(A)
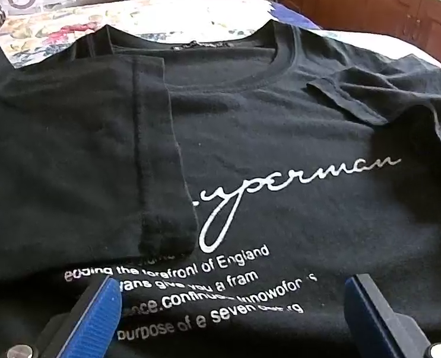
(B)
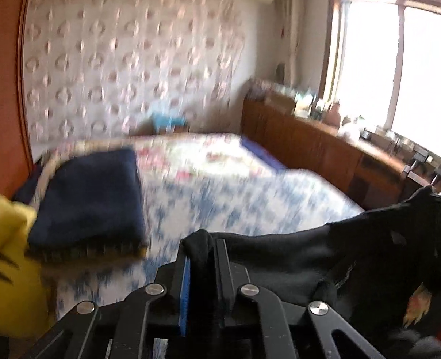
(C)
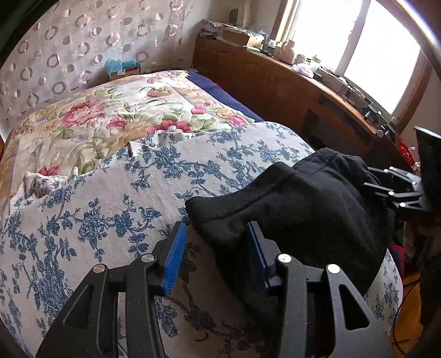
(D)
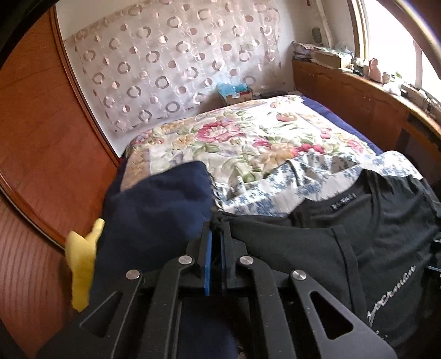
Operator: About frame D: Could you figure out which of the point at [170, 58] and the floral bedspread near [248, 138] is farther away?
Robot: point at [170, 58]
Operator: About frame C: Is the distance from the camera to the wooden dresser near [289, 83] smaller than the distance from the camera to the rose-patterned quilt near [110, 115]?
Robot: no
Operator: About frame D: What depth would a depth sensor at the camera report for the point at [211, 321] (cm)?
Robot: 9.3
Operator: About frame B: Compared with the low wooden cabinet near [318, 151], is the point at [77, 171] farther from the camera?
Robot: no
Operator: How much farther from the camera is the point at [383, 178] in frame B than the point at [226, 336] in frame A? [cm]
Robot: 109.8
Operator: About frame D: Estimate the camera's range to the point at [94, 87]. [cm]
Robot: 122.4
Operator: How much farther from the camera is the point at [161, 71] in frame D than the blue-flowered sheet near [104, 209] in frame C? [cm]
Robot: 122.4
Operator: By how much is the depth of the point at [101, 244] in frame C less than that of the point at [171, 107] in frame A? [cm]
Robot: 11.9
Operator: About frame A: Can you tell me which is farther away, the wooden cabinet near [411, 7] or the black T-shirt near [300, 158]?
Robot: wooden cabinet
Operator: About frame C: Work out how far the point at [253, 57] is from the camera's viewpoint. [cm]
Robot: 110.3
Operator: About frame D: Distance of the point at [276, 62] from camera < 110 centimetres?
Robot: no
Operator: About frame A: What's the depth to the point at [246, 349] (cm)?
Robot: 12.2
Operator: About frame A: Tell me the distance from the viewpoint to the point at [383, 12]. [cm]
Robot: 145.7
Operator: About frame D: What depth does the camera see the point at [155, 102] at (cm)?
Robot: 156.6
